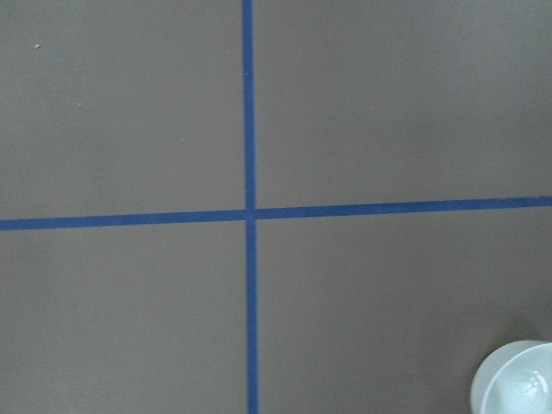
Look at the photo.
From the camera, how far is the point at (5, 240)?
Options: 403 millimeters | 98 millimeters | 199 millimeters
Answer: 403 millimeters
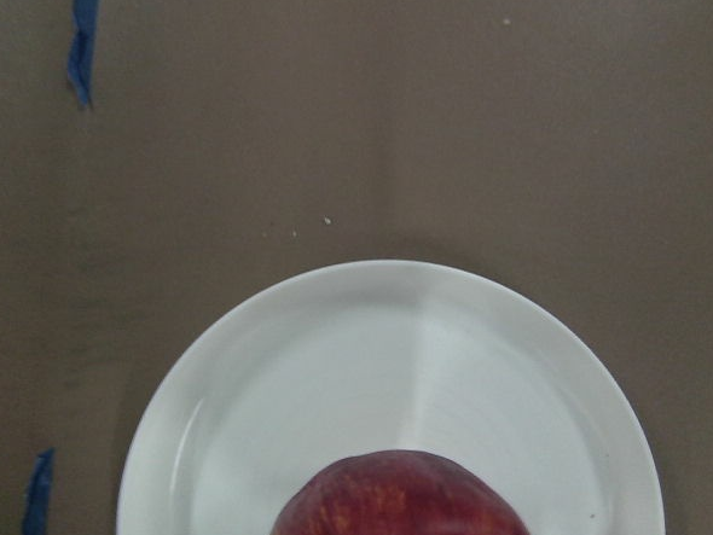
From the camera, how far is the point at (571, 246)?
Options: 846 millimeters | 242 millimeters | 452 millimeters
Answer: 242 millimeters
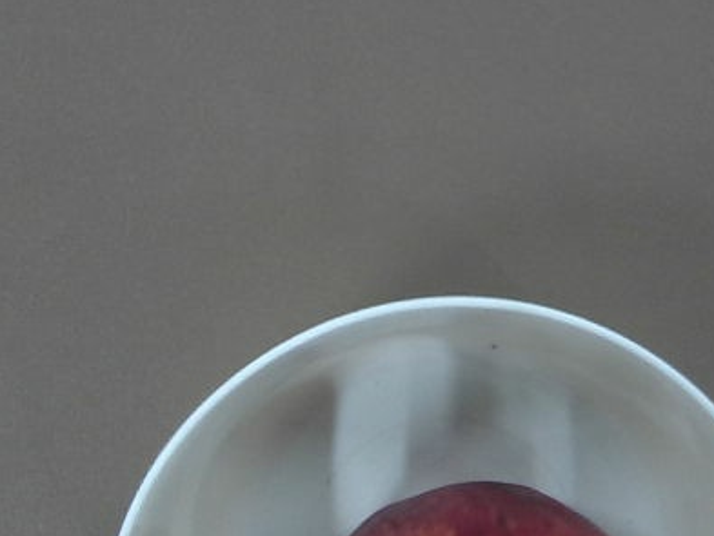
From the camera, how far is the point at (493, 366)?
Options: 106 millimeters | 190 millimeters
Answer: 190 millimeters
